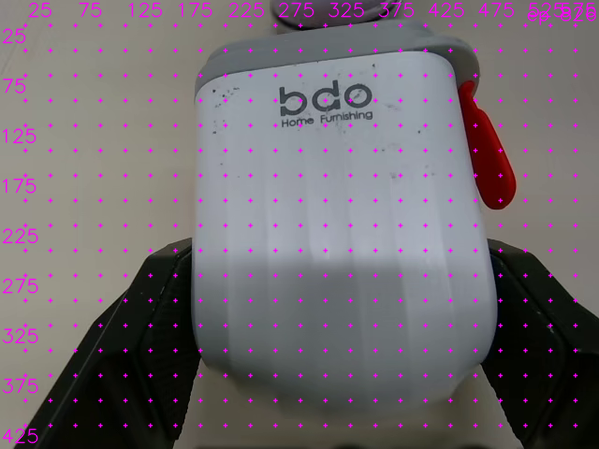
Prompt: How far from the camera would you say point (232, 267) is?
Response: roughly 7 cm

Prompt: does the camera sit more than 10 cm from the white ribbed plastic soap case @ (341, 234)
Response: no

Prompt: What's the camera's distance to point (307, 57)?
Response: roughly 8 cm

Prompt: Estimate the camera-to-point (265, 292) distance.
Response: roughly 7 cm

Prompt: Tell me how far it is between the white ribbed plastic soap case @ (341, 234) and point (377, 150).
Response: roughly 2 cm

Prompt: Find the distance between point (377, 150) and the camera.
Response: roughly 7 cm

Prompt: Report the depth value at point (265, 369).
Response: roughly 7 cm

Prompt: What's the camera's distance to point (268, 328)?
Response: roughly 6 cm

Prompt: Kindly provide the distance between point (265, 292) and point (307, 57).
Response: roughly 5 cm

